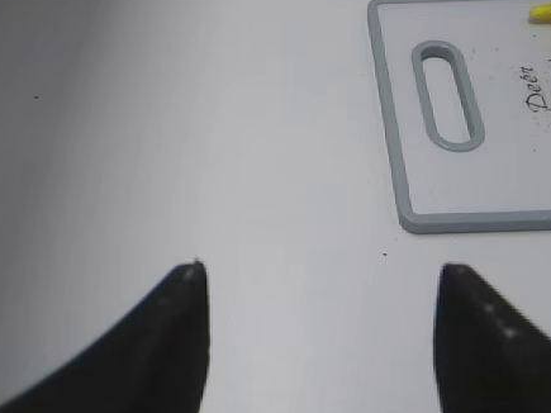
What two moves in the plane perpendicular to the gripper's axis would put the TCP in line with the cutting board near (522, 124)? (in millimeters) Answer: The gripper should go 146 mm right and 68 mm down.
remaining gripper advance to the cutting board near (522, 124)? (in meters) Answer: The cutting board near (522, 124) is 0.317 m ahead.
